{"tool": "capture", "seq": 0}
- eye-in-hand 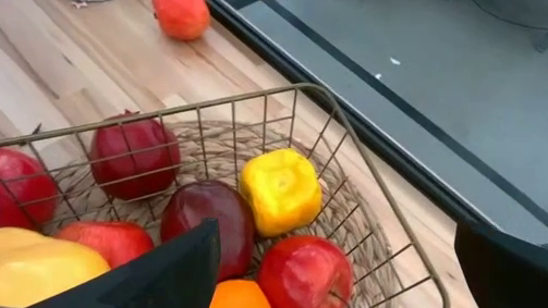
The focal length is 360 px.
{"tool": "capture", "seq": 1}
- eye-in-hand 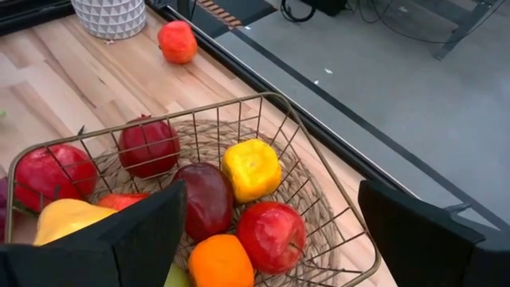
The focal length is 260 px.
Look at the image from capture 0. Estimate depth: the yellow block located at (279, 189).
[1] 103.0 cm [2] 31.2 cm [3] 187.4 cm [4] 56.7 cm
[2]
